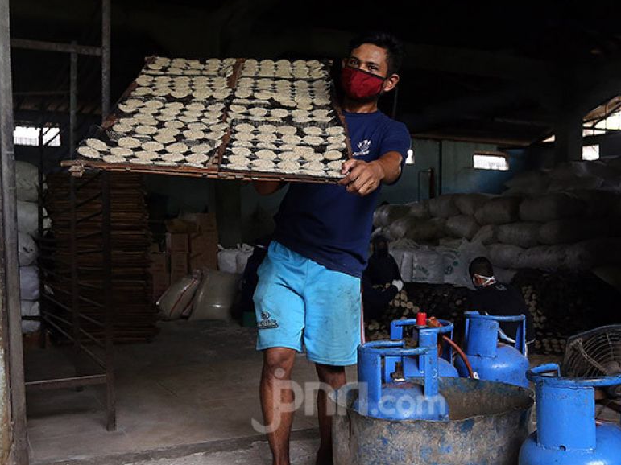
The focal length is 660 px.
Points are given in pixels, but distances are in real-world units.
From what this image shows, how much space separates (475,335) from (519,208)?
4220mm

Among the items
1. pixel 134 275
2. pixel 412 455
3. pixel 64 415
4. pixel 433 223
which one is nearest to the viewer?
pixel 412 455

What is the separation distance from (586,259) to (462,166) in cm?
1325

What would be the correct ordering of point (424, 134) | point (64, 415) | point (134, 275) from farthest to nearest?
point (424, 134)
point (134, 275)
point (64, 415)

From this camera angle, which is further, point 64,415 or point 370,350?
point 64,415

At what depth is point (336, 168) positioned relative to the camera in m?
2.29

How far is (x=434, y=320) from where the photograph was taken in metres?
3.07

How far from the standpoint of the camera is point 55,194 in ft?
19.7

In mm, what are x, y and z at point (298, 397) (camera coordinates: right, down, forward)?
(-80, 1098, 4401)

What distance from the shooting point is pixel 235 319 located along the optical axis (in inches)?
304

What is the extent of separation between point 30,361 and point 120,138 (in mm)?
3795

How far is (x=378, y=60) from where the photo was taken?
266 centimetres

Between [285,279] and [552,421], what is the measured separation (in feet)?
3.83

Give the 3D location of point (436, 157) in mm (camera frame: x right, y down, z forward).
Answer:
(3575, -2129, 18568)

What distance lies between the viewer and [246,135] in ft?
8.33

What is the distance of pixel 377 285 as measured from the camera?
6.55 meters

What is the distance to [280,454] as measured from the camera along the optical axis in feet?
8.80

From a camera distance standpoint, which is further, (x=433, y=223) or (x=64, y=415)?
(x=433, y=223)

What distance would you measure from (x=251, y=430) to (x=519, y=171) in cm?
1806

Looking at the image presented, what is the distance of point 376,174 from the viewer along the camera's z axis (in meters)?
2.34

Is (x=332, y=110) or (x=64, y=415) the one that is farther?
(x=64, y=415)

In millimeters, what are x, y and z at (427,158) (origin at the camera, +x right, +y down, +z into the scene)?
(3277, -2090, 18436)

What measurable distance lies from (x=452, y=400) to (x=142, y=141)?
5.14 ft
